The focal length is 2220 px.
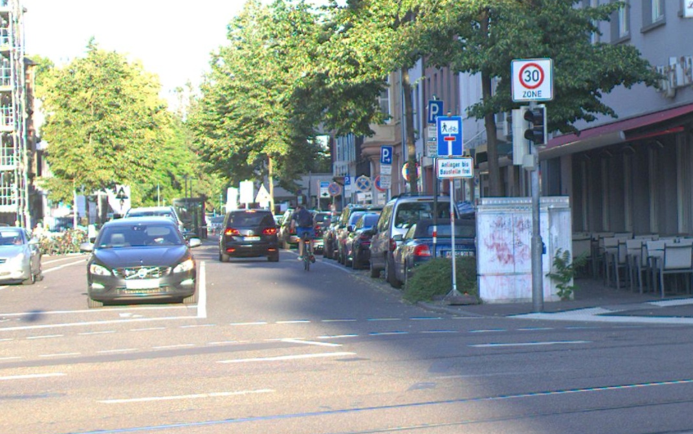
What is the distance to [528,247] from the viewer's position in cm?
3486

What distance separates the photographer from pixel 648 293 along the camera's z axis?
3615 cm

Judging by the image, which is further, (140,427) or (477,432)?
(140,427)

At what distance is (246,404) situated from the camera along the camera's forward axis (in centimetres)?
1659

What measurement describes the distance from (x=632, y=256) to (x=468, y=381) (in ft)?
72.8

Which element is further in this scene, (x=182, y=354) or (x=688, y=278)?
(x=688, y=278)

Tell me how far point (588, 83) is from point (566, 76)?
3952 millimetres

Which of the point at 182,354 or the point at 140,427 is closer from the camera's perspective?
the point at 140,427

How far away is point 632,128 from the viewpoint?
38.6 meters

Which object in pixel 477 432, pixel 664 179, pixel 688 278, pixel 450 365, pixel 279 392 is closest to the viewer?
pixel 477 432

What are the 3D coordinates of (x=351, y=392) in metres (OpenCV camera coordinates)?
(0.04, 1.37, 17.40)

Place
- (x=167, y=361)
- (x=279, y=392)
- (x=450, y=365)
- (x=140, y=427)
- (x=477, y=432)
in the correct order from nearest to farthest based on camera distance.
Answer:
1. (x=477, y=432)
2. (x=140, y=427)
3. (x=279, y=392)
4. (x=450, y=365)
5. (x=167, y=361)

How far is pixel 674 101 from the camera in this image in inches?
1608

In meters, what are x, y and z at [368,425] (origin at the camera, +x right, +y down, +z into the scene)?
(0.15, 1.40, 14.97)

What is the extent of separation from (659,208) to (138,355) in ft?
68.2

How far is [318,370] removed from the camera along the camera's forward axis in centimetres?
2017

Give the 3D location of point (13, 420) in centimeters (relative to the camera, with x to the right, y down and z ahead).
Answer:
(-236, 143, 1570)

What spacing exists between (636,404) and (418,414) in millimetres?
1644

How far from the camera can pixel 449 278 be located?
3641 cm

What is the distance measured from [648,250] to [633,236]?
217 centimetres

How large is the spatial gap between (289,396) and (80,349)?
27.2 feet

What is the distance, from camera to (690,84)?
38.6 metres

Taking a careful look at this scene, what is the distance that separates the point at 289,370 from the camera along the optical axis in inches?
796
